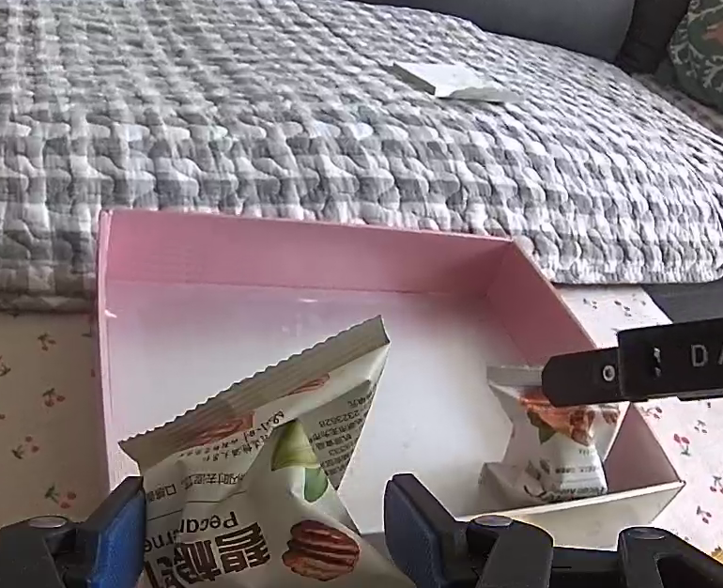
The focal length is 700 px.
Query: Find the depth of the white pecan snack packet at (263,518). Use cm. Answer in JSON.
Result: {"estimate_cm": 13}
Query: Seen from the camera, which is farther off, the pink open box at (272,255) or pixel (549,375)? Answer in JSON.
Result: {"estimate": "pink open box at (272,255)"}
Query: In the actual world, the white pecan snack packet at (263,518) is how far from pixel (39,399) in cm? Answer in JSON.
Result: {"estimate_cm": 22}
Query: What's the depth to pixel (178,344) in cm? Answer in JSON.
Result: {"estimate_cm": 34}
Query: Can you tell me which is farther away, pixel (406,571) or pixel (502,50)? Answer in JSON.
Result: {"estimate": "pixel (502,50)"}
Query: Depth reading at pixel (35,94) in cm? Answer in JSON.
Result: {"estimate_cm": 43}
